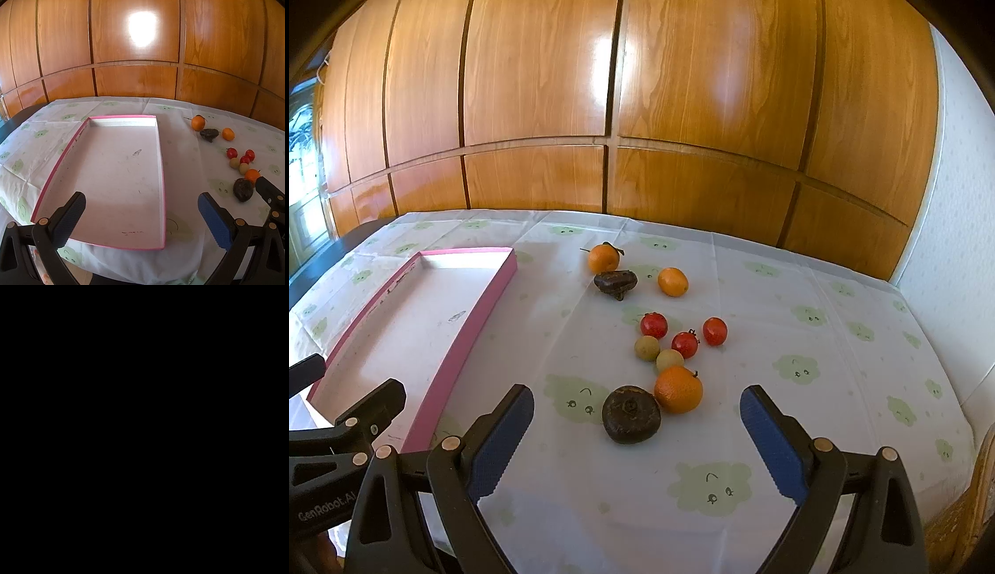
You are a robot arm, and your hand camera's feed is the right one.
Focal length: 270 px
The distance between the camera and the dark round fruit at (631, 413) comes out to 18.5 cm.
In the real scene, the dark round fruit at (631, 413) and the box at (412, 327) are separated by 27.3 cm, point to point.
The extra depth of the dark wrinkled fruit at (615, 280) over the orange at (678, 389) is 11.0 cm.
The white tablecloth at (796, 308) and the dark wrinkled fruit at (615, 280) are 25.9 cm apart.
The orange at (678, 389) lies at a distance from point (789, 192) of about 47.5 cm.
